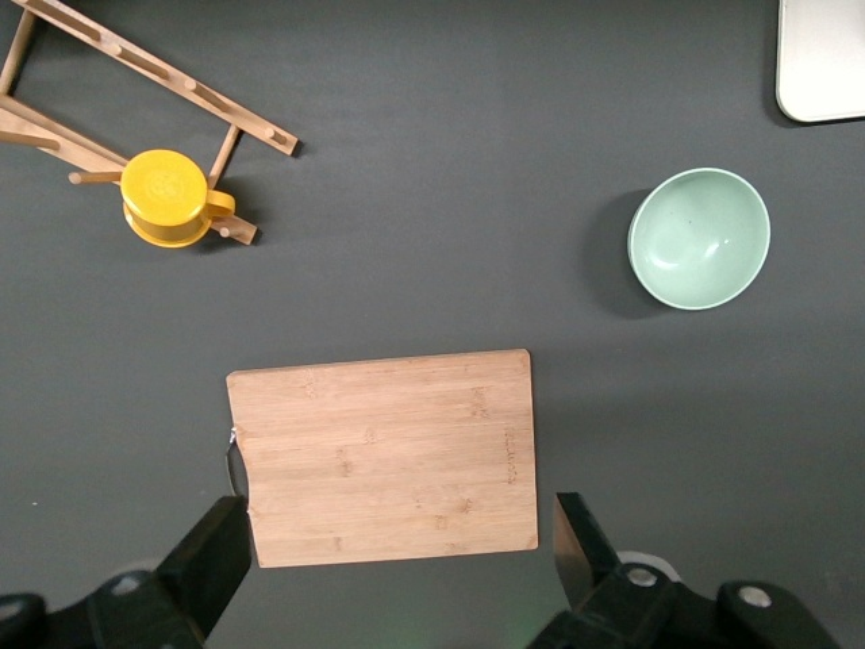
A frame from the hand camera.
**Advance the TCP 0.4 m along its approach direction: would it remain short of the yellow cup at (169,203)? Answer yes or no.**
No.

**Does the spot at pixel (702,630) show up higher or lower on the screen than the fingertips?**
Lower.

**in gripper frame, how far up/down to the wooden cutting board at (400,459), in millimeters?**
Down 119 mm.

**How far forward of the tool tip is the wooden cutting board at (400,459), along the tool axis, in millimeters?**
414 mm.

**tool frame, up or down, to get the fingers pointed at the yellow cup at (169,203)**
Up.

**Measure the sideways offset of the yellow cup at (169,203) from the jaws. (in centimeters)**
Left 21.8 cm.

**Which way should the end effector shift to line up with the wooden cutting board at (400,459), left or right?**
Left.

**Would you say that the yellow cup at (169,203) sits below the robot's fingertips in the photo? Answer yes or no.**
No.

